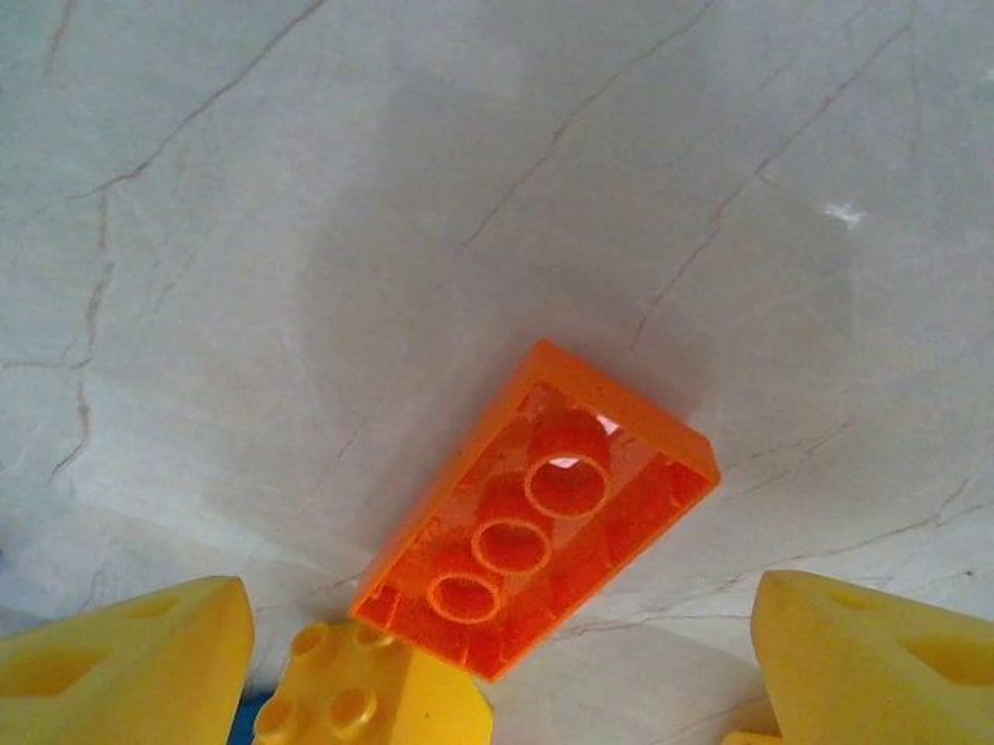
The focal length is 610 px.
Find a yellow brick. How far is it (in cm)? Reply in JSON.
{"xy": [365, 706], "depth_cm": 10.7}
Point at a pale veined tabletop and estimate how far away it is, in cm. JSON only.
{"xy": [311, 187], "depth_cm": 8.6}
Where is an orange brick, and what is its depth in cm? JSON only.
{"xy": [536, 512], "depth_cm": 9.7}
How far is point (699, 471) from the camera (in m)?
0.084
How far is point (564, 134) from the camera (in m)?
0.078
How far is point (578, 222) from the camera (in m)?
0.083
